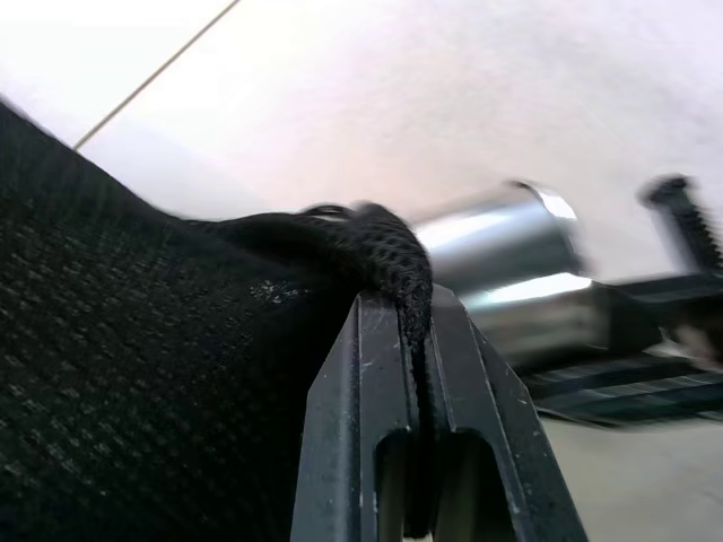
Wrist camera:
| the black drawstring pouch at (x=170, y=338) depth (centimeters) | 8.2 |
| pixel (x=150, y=364) depth (centimeters) | 7.8 |
| measured distance the black drawstring pouch at (x=170, y=338) to pixel (x=451, y=29) (centimeters) | 25.8 |
| depth at pixel (x=57, y=244) (centimeters) | 8.3 |
| distance from camera to pixel (x=491, y=353) (centimeters) | 6.4 |
| pixel (x=459, y=341) camera distance (centimeters) | 6.5 |
| closer to viewer pixel (x=155, y=443) vs pixel (x=451, y=29) | pixel (x=155, y=443) |
